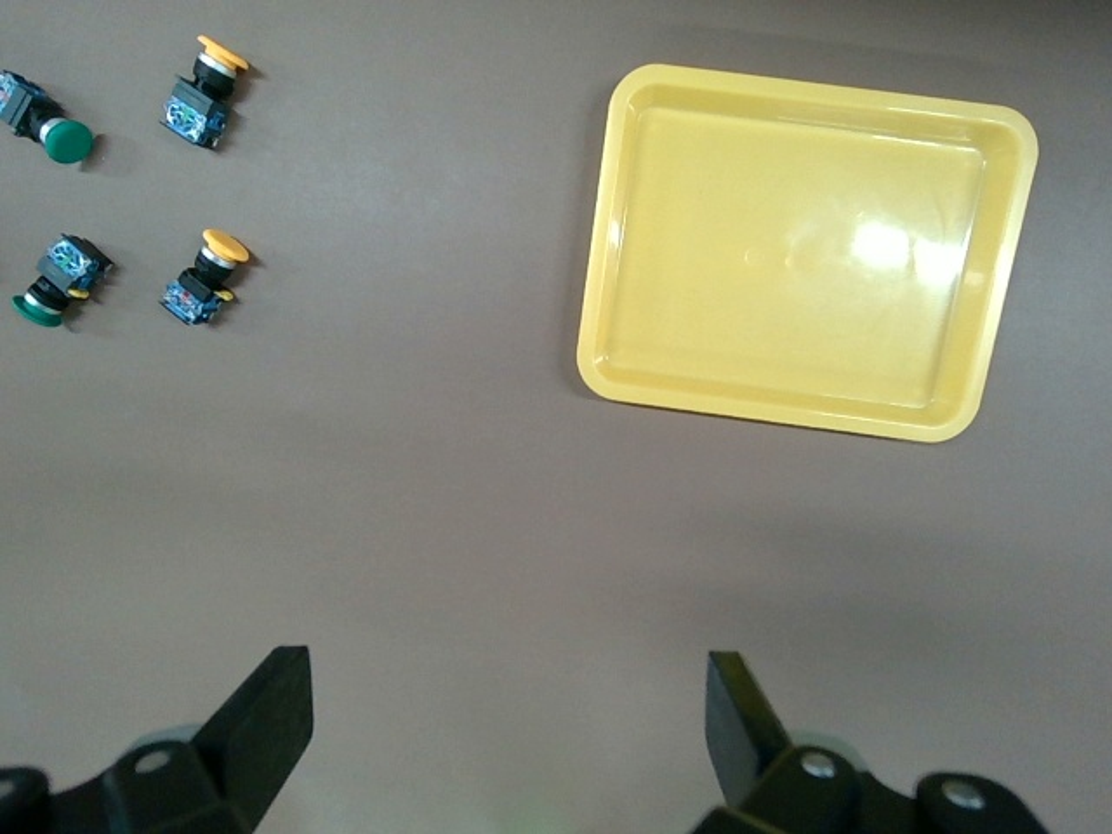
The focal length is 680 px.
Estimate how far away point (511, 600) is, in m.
0.62
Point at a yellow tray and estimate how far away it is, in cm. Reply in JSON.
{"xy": [808, 252], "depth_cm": 55.8}
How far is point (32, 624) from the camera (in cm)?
65.4
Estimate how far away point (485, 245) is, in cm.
57.2
